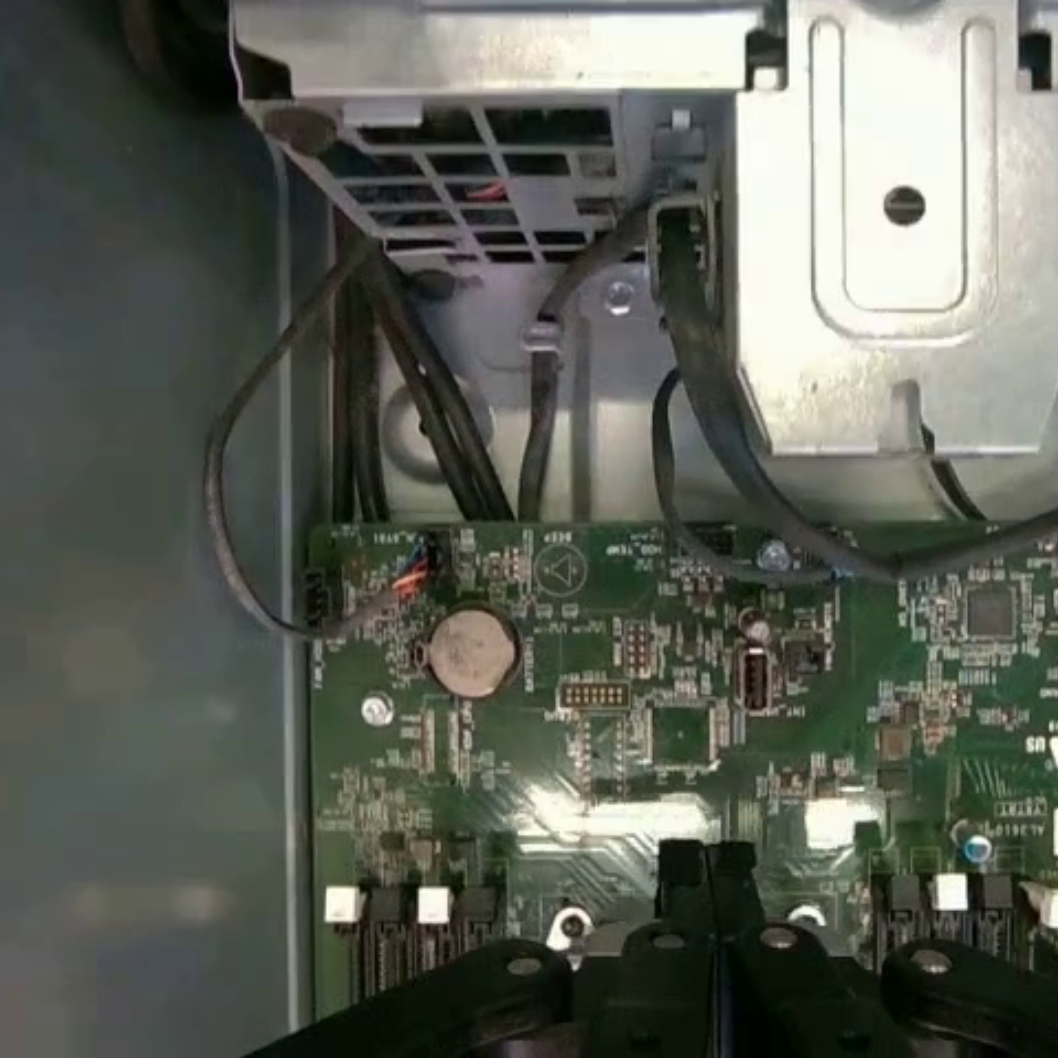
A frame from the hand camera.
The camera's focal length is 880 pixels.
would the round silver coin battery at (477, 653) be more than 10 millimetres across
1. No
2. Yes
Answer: 2.
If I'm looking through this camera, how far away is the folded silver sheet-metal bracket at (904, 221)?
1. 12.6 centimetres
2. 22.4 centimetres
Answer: 1.
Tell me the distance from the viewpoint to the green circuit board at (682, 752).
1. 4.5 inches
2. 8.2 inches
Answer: 2.
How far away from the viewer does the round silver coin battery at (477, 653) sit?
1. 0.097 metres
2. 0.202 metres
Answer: 2.
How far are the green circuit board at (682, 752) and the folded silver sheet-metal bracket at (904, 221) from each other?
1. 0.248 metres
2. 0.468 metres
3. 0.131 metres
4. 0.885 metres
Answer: 3.
